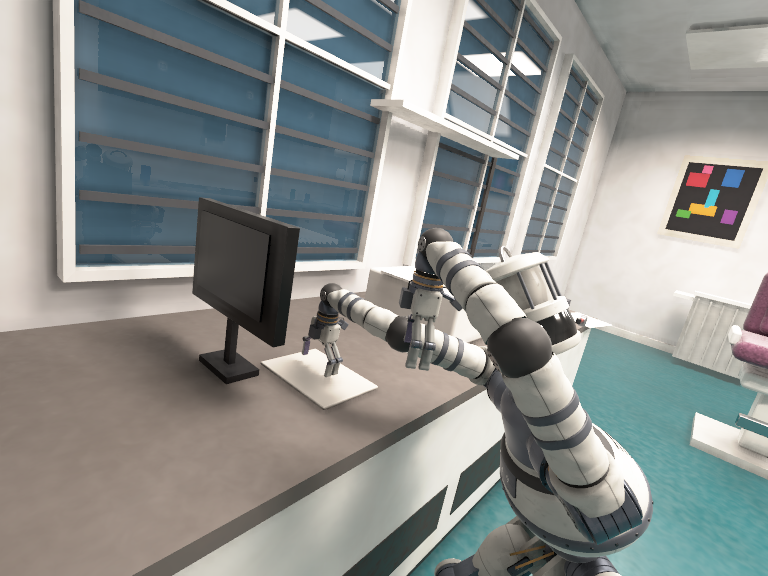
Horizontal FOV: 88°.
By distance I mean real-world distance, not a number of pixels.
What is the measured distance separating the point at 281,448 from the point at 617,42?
4937mm

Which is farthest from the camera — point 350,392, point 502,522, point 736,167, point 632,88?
point 632,88

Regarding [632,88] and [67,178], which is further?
[632,88]

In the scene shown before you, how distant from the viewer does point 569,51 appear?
3608 mm

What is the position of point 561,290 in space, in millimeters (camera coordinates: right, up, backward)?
(2610, -37, -5813)

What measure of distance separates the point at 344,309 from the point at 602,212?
5.66 metres

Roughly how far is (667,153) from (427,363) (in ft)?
19.34

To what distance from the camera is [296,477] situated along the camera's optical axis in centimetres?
79.1

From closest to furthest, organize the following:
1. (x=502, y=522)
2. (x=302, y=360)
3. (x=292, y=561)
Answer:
(x=292, y=561) < (x=302, y=360) < (x=502, y=522)

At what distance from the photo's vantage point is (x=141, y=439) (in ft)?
2.67

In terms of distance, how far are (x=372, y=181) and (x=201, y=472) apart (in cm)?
167.9

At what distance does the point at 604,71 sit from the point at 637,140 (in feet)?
4.27

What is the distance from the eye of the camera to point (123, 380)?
1001 millimetres

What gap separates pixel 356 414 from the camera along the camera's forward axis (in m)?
1.05

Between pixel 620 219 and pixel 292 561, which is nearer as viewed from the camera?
pixel 292 561

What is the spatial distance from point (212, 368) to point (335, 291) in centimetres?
41.1

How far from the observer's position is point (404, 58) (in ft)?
6.91

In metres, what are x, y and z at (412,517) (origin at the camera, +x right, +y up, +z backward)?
(0.094, -0.755, -1.301)

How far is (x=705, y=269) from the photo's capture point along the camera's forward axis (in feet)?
16.09

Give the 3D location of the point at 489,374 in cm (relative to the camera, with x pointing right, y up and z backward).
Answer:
(26.9, -22.0, -100.7)

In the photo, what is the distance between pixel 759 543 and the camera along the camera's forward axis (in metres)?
2.00

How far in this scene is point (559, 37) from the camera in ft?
10.51

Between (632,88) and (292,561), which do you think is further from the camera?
(632,88)
